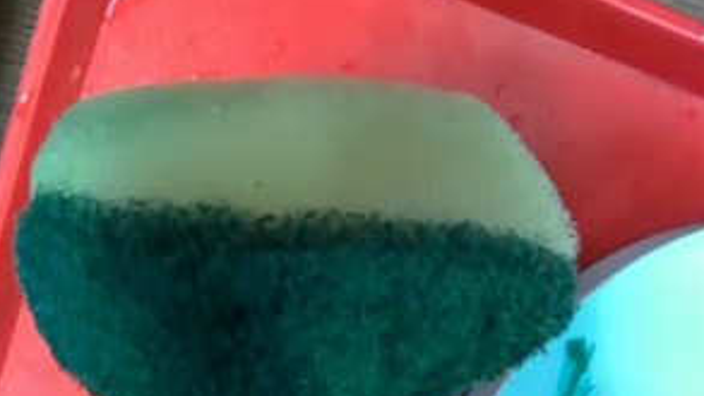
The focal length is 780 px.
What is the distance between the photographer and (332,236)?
69 mm

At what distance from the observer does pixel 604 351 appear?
0.803ft

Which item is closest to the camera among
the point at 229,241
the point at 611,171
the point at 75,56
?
the point at 229,241

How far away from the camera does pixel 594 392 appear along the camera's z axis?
0.816ft

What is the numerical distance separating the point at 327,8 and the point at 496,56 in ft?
0.157

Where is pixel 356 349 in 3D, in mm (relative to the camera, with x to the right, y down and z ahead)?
(0, 14, 71)

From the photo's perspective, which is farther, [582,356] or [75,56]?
[582,356]

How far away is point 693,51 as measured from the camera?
0.226 metres

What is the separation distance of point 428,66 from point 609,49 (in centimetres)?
5.3

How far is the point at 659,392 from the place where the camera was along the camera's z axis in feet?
0.852

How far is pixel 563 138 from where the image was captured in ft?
0.728

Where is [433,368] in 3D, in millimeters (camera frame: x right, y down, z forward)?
(7, 16, 75)

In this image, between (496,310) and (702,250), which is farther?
(702,250)

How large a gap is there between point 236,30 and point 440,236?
123 millimetres

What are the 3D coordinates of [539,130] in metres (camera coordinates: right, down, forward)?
(0.050, -0.018, 0.219)

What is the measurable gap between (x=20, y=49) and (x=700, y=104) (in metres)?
0.187

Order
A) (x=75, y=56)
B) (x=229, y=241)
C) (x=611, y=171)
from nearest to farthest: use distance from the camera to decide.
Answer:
(x=229, y=241)
(x=75, y=56)
(x=611, y=171)

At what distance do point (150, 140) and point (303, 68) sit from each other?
12.2 cm

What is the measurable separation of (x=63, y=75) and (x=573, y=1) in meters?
0.129

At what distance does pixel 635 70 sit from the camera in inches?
8.81

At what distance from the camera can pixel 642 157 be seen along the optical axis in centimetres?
23.3

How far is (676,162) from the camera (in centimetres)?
23.8

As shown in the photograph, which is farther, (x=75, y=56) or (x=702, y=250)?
(x=702, y=250)
